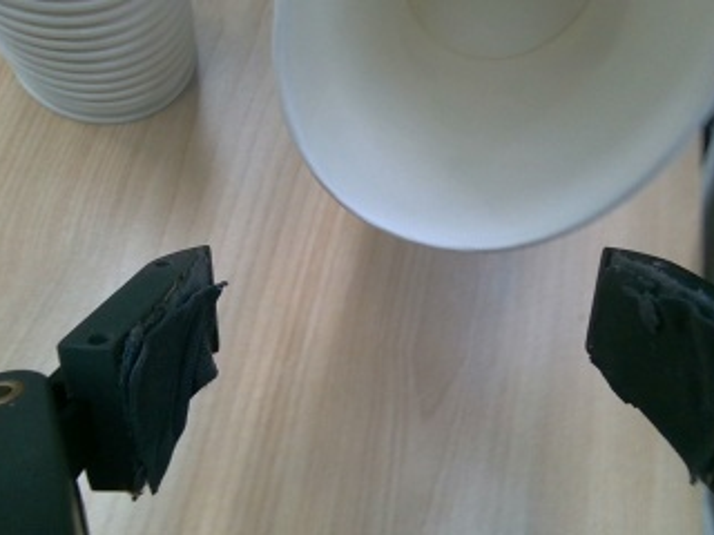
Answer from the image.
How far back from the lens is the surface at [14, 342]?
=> 16.6 centimetres
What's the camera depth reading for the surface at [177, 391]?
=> 8.3 centimetres
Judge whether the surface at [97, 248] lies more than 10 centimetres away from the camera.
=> yes
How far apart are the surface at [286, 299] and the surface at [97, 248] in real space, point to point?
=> 7.3 centimetres
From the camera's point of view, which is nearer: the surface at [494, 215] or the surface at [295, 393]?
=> the surface at [494, 215]
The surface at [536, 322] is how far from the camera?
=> 21.0 centimetres
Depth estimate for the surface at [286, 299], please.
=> 19.0 centimetres
